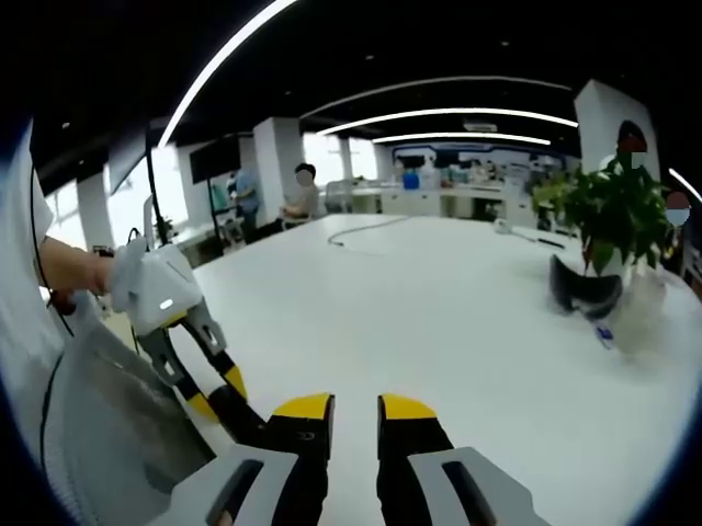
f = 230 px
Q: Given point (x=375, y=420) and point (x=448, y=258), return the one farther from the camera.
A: Point (x=448, y=258).
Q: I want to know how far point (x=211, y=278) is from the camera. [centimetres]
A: 64.3 cm.
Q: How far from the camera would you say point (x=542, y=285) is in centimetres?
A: 38.7 cm.
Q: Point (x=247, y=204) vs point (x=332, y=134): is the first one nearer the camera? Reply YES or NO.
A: YES.
